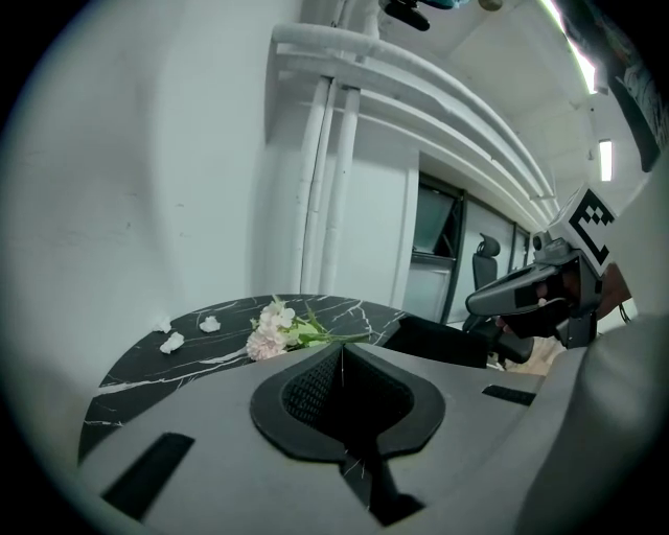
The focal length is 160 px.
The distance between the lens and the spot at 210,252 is 47 cm.
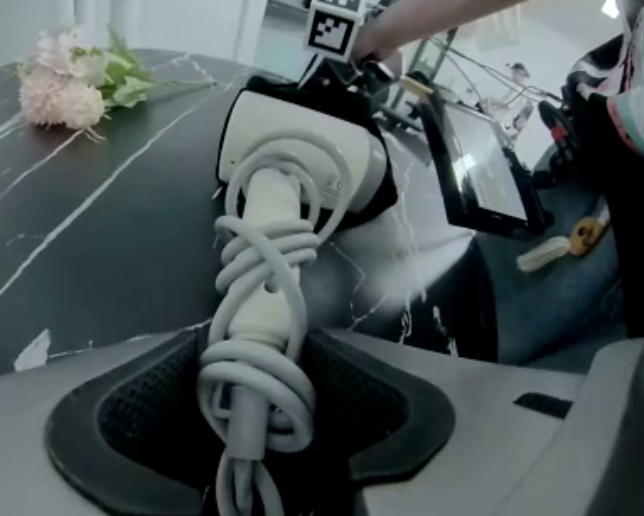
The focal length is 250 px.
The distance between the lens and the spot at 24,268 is 8 cm.
